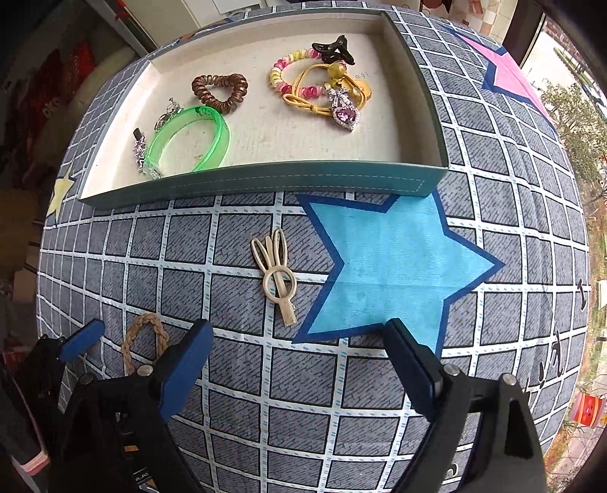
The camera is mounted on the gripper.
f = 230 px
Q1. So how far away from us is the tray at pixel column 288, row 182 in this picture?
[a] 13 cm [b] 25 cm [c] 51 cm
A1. a

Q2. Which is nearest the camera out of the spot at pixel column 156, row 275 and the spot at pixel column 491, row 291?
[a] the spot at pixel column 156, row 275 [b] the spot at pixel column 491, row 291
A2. b

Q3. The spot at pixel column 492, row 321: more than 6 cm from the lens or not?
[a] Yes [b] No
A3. a

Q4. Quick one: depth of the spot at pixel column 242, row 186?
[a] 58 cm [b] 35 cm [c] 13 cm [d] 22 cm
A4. c

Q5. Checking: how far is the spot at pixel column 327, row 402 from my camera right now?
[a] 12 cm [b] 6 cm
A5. a

